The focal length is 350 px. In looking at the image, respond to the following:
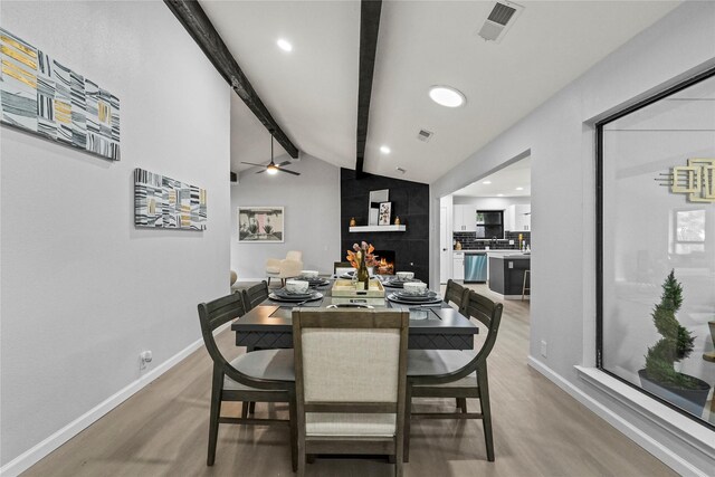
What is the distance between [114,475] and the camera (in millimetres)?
1613

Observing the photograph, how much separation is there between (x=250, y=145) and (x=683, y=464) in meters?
7.54

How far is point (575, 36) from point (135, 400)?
12.0 feet

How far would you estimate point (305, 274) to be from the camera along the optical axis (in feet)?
9.61

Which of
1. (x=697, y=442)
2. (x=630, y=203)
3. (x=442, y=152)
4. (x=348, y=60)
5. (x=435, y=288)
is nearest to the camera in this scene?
(x=697, y=442)

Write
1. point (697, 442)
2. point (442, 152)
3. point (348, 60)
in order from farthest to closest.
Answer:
point (442, 152) > point (348, 60) > point (697, 442)

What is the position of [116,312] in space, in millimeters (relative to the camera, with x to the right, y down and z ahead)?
(-1599, 490, 2326)

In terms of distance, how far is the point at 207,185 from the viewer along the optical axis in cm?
380

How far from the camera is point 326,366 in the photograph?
1.31 metres

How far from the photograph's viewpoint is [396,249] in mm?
8008

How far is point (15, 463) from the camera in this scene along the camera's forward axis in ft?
5.26

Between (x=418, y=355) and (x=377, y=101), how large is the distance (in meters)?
3.17

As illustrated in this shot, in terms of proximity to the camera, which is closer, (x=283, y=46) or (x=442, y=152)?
(x=283, y=46)

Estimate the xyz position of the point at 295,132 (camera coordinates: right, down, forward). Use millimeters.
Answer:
(-1197, -2049, 6762)

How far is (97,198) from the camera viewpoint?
2.15m

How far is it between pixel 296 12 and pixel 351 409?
299 centimetres

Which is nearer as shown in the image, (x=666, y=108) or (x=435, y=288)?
(x=666, y=108)

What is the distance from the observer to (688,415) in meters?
1.74

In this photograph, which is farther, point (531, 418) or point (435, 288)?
point (435, 288)

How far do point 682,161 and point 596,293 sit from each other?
0.96 metres

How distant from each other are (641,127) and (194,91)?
369 cm

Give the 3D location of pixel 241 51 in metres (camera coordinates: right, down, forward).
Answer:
(-1.27, -2.06, 3.86)

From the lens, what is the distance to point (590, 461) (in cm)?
173
